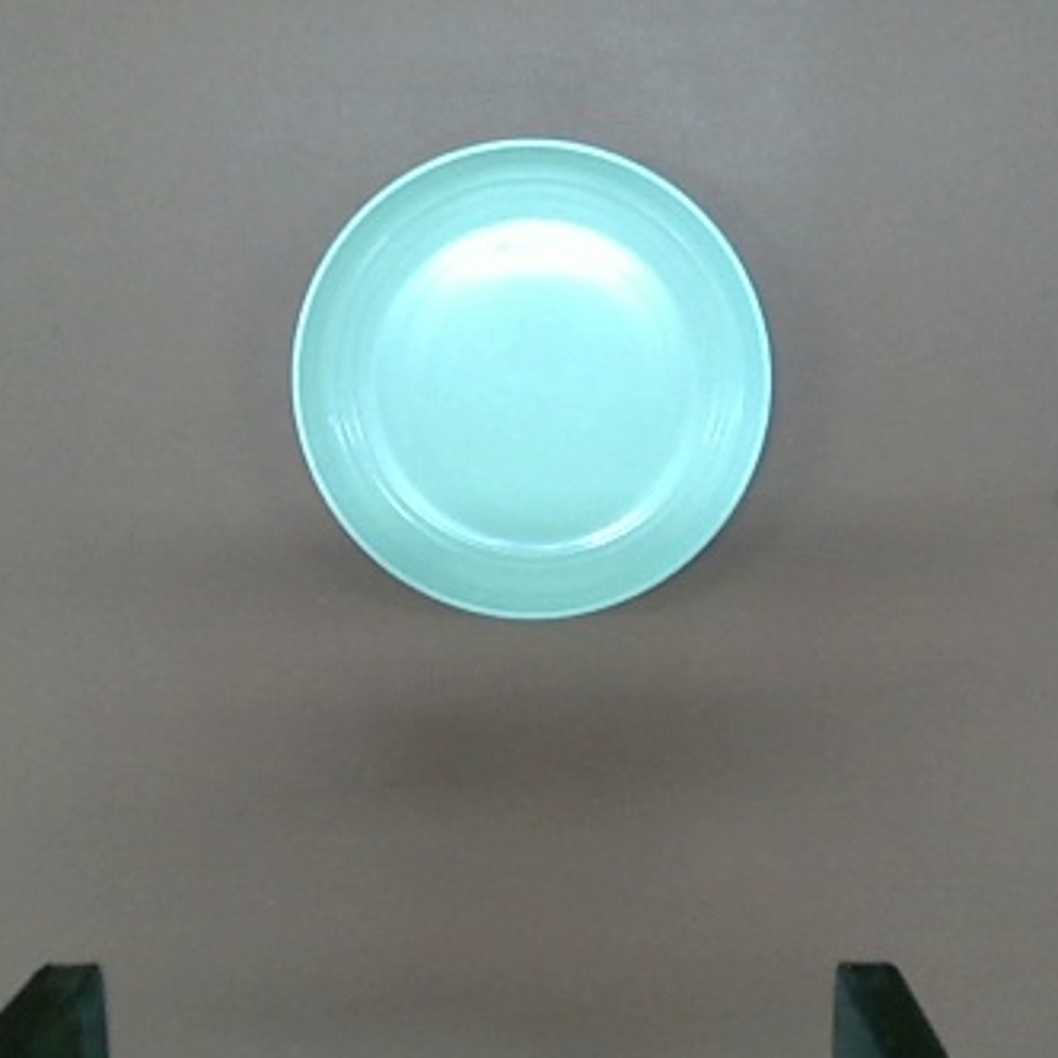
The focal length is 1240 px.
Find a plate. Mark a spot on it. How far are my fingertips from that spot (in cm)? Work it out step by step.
Where the fingertips would meet: at (474, 990), depth ≈ 16.4 cm
Plate: at (530, 342), depth ≈ 52.5 cm
Forward = object depth − fingertip depth = 52.5 − 16.4 = 36.1 cm
Right of the fingertips ≈ 0.1 cm
Down from the fingertips ≈ -13.9 cm
Straight-line distance = √(forward² + right² + down²) = √(36.1² + 0.1² + (-13.9)²) = 38.7 cm
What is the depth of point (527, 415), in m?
0.530
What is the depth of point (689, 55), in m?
0.509
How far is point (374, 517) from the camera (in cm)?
53.0
